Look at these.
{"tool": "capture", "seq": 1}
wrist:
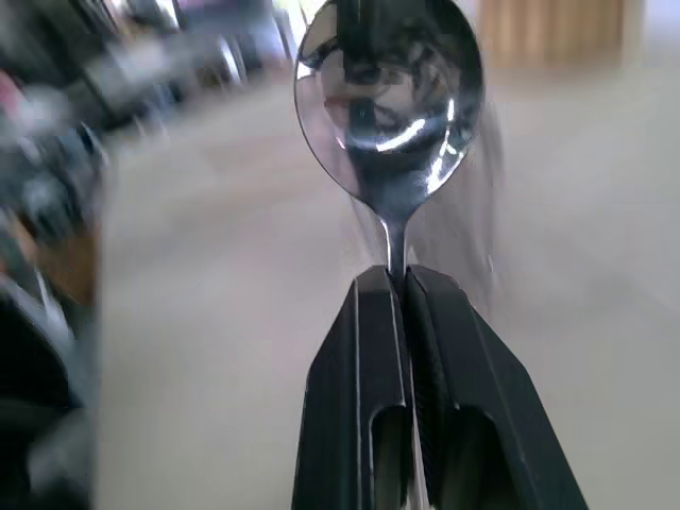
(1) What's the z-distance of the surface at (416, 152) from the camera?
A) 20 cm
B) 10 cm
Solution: B
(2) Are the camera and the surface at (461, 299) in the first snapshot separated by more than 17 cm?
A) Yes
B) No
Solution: B
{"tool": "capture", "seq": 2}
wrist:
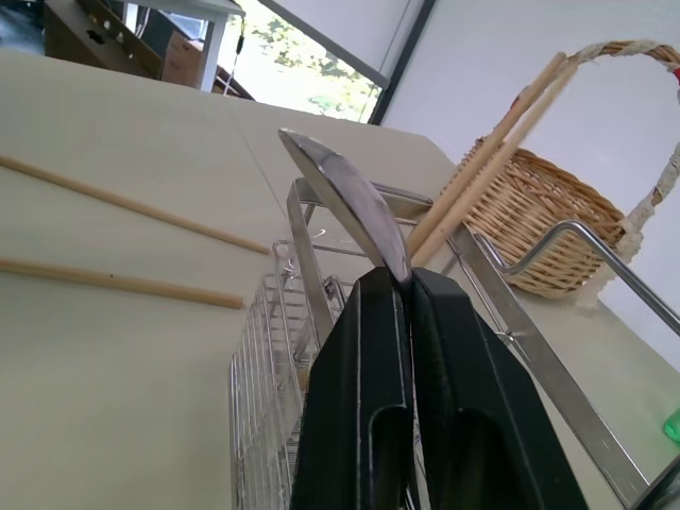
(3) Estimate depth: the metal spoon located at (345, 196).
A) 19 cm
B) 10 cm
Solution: B
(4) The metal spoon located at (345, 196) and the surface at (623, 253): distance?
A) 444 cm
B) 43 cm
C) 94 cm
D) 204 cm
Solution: B
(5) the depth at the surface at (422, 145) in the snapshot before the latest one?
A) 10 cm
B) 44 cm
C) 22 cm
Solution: A
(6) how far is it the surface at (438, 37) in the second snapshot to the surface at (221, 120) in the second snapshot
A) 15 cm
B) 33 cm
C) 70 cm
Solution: C
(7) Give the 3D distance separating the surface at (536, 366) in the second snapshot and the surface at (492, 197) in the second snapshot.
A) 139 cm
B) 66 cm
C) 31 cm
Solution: C
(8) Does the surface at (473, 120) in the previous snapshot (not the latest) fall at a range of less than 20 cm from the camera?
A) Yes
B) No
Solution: A
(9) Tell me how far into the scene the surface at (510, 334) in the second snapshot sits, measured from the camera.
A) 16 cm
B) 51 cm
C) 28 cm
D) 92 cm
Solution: A
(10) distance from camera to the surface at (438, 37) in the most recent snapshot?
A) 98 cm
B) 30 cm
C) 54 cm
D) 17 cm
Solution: A
